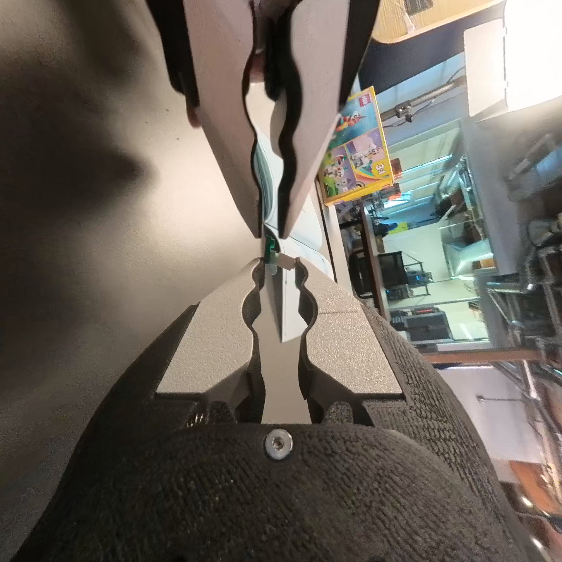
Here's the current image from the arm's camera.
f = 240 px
(1) How far does the white brick at pixel 287,261 sit from the yellow-edged box at pixel 356,152 (centimetres)?
Solution: 45.9
(2) How far does the point at 509,283 sit from the point at 560,360 (centimetres)?
Solution: 131.0
(3) How far does the point at 320,511 sit from the point at 468,60 (centimetres)?
Solution: 88.2
(4) How far does the point at 298,61 sit from the point at 206,38 (centimetres)?
Solution: 3.6
